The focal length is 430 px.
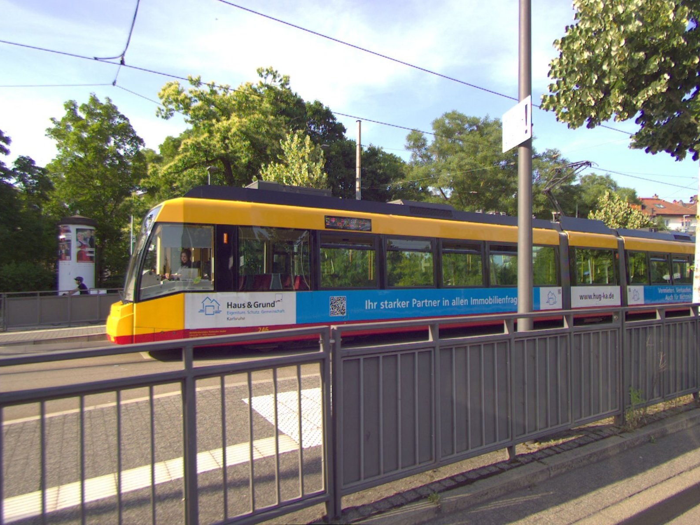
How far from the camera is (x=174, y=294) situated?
7.74 m

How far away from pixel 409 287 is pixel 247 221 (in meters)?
4.29

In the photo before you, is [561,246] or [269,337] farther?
[561,246]

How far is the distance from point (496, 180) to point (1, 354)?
34.1 meters

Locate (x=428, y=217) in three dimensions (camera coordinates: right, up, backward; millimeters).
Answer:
(2011, 1111, -11189)

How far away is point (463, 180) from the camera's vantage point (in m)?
30.4

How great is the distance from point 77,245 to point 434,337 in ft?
52.4

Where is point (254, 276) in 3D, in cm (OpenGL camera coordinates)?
(-205, -28, -915)

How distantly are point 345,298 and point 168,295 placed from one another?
12.2 ft

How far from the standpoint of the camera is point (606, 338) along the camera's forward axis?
12.4ft

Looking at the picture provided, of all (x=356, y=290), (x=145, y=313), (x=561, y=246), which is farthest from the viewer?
(x=561, y=246)

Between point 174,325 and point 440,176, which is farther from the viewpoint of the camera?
point 440,176

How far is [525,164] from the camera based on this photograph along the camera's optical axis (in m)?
3.34

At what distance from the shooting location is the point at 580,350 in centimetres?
353

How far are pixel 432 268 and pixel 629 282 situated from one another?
971 cm

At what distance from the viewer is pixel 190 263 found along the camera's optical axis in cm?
873

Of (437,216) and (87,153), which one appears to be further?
(87,153)

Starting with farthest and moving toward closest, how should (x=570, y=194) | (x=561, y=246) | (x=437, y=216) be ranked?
1. (x=570, y=194)
2. (x=561, y=246)
3. (x=437, y=216)

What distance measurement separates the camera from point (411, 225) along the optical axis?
35.2ft

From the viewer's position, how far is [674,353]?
14.3 feet

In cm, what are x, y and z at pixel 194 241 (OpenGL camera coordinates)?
(-294, 37, -797)

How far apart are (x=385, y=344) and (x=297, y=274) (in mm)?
3080

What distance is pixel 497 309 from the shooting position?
1232cm
